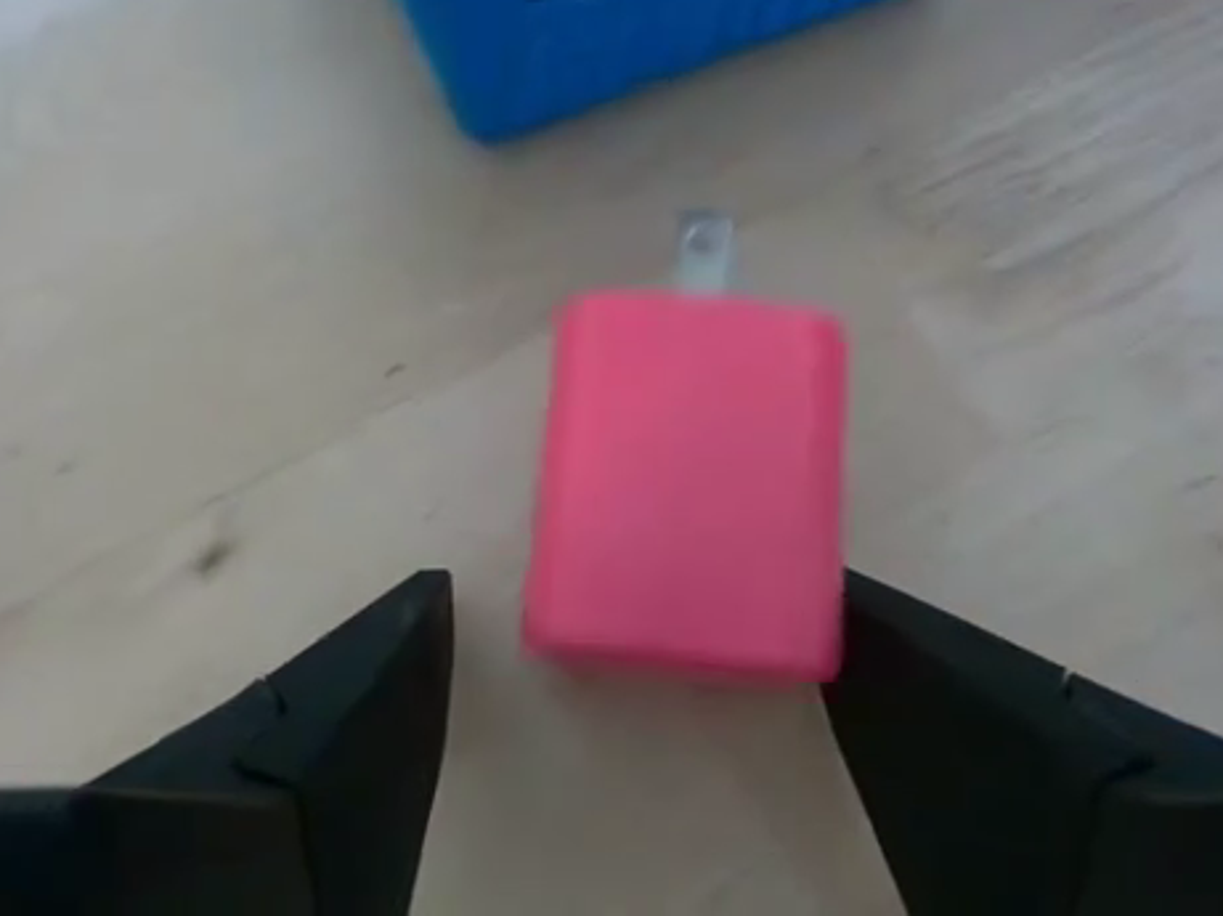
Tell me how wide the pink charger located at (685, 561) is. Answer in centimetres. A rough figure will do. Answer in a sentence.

The pink charger located at (685, 561) is approximately 3 cm in width.

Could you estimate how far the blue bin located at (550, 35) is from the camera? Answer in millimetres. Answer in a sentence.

The camera is separated from the blue bin located at (550, 35) by 116 mm.

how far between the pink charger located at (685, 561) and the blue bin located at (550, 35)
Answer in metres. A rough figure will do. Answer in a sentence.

A string stretched from the pink charger located at (685, 561) to the blue bin located at (550, 35) would measure 0.08 m.

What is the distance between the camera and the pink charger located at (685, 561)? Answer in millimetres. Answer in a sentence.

Looking through the camera, the pink charger located at (685, 561) is about 85 mm away.

